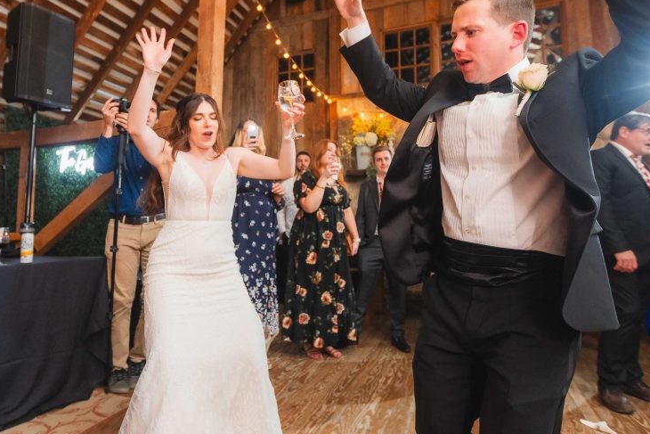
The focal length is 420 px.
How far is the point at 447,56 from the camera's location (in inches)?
255

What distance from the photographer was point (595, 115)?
1.03m

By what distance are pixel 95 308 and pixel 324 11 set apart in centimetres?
674

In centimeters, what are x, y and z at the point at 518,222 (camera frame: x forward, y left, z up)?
(109, -48, -1)

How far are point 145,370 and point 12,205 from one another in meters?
6.42

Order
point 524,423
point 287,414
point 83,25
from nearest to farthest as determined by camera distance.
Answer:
point 524,423 → point 287,414 → point 83,25

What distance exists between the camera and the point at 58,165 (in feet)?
21.5

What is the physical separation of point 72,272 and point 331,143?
1947 millimetres

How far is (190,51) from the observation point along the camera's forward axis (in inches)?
293

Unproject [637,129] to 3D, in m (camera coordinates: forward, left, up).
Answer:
(2.76, -1.98, 0.56)

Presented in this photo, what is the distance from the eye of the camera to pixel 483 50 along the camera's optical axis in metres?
1.12

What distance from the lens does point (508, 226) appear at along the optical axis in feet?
3.60

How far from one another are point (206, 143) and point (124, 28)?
18.8 feet

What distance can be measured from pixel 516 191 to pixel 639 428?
211 centimetres

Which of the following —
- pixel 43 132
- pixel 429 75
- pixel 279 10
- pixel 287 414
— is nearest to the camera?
pixel 287 414

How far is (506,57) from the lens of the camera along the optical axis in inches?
44.9

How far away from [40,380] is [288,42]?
6.97 metres

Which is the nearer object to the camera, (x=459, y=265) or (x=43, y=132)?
(x=459, y=265)

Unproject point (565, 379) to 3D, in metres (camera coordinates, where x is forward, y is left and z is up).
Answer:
(1.07, -0.57, -0.38)

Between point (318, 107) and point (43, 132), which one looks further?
point (318, 107)

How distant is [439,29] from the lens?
6617mm

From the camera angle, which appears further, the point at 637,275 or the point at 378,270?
the point at 378,270

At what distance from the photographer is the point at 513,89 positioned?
45.4 inches
